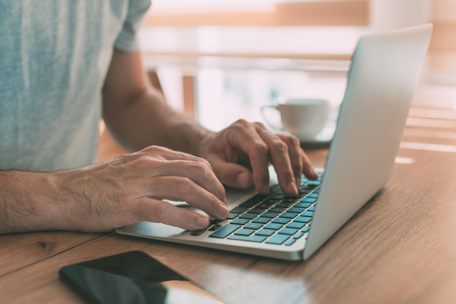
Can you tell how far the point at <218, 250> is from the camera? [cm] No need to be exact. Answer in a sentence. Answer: From where the picture was taken, the point at <218, 250> is about 60 cm away.
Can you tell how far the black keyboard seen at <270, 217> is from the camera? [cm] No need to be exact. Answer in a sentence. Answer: From where the picture was taken, the black keyboard seen at <270, 217> is about 66 cm away.
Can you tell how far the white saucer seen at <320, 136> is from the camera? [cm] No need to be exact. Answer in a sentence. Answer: From where the picture was taken, the white saucer seen at <320, 136> is about 111 cm away.
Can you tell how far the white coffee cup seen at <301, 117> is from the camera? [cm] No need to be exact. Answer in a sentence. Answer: From where the picture was taken, the white coffee cup seen at <301, 117> is about 107 cm away.
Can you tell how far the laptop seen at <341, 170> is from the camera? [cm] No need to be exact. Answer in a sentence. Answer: From where the picture was taken, the laptop seen at <341, 170> is about 58 cm away.
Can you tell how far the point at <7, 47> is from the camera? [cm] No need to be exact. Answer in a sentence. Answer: From where the picture was taken, the point at <7, 47> is about 91 cm away.
